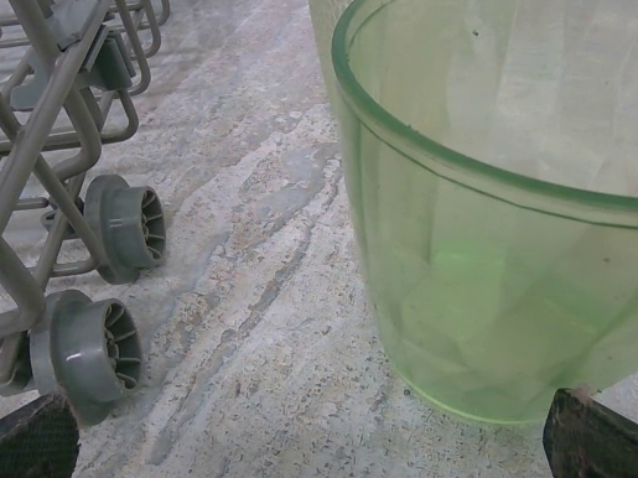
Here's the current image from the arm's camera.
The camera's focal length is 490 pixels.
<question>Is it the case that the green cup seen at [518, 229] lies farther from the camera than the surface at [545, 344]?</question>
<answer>No.</answer>
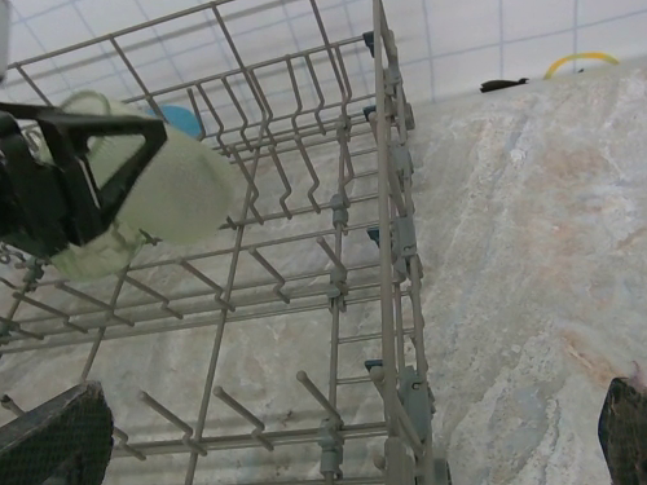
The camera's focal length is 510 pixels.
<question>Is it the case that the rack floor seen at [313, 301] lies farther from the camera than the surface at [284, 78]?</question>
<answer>No.</answer>
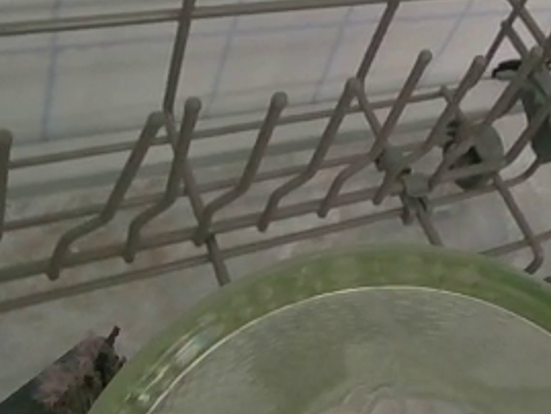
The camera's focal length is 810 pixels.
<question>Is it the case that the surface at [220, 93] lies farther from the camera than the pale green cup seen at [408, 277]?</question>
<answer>Yes.</answer>
